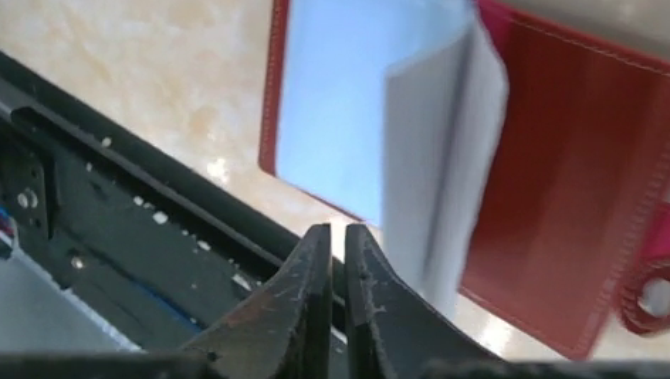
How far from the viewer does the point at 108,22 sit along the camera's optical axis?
31.3 cm

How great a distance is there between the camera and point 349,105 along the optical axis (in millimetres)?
227

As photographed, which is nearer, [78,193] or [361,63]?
[361,63]

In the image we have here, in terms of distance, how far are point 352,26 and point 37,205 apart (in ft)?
0.956

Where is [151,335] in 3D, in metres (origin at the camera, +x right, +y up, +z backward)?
(-0.115, -0.091, -0.395)

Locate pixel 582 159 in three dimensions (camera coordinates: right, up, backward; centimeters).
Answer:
(7.5, 0.9, -18.3)

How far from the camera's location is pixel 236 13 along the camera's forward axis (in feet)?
0.850

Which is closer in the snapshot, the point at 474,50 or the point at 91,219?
the point at 474,50

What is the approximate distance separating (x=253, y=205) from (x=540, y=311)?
5.71 inches

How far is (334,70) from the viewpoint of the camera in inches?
8.88

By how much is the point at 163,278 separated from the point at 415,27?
236 mm

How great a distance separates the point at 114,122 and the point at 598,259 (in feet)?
0.889

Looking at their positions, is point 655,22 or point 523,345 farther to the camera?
point 523,345

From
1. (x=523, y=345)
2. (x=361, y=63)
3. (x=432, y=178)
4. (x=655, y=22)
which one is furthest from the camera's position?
(x=523, y=345)

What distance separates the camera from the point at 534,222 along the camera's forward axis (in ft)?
0.657

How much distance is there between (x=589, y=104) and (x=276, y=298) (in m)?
0.123

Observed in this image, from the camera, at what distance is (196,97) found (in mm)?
295

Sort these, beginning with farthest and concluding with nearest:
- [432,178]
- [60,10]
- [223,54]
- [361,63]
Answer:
1. [60,10]
2. [223,54]
3. [361,63]
4. [432,178]

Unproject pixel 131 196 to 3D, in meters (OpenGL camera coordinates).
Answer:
(-0.117, -0.004, -0.360)

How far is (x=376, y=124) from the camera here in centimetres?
22.3

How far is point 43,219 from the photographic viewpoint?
41.7 cm

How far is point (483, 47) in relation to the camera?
18.3 centimetres

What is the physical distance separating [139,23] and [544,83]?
20.4 centimetres
